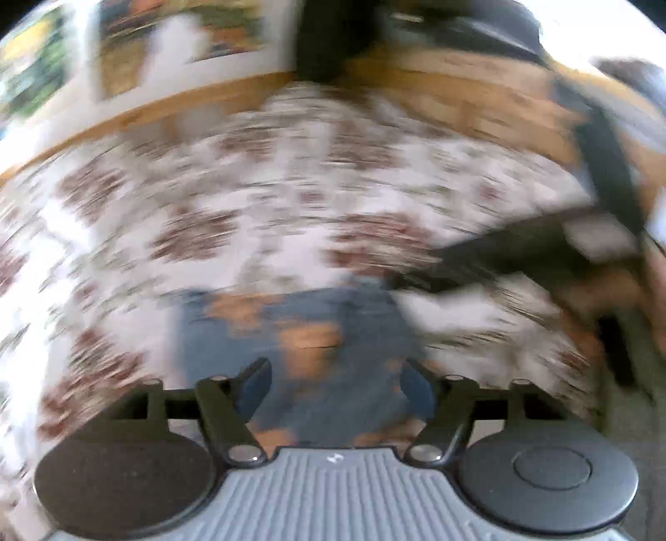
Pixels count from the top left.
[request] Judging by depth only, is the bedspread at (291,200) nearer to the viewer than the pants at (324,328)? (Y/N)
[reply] N
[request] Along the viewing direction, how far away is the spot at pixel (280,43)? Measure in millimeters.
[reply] Looks like 759 mm.
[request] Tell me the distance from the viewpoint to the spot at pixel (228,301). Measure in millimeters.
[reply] Somewhere near 285 mm.
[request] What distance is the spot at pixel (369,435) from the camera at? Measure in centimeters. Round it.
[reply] It's about 21 cm away.
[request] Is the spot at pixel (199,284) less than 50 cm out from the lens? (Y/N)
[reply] Y
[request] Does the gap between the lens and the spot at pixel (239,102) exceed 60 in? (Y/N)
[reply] N
